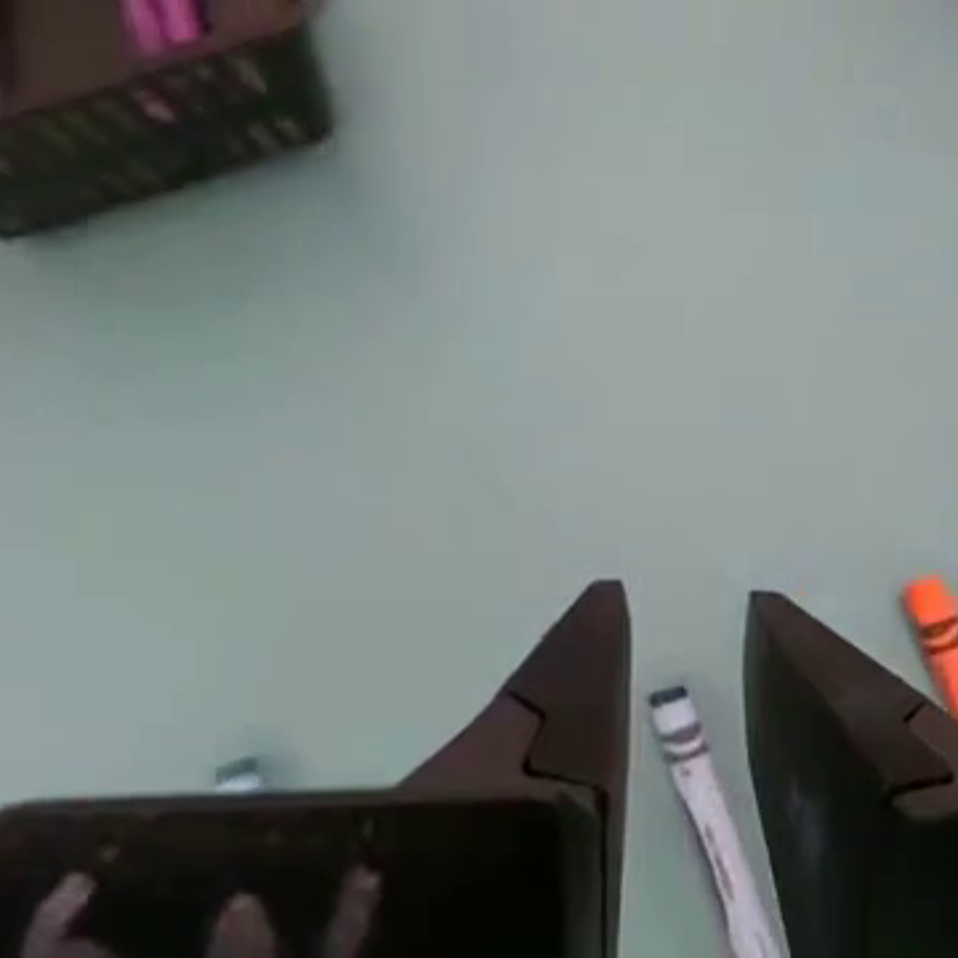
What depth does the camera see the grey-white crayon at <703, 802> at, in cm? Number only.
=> 16.2
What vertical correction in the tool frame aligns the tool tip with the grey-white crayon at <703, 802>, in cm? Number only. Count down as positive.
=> +5.8
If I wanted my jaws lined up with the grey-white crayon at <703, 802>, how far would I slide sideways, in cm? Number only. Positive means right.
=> +0.7
